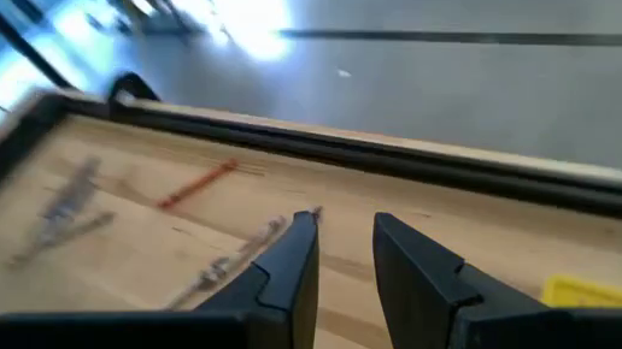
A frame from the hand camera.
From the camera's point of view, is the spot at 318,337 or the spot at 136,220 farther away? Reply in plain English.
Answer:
Looks like the spot at 136,220.
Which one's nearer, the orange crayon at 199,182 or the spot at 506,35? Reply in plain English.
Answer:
Should be the orange crayon at 199,182.
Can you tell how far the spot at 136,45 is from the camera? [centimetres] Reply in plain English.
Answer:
Maybe 268 centimetres.
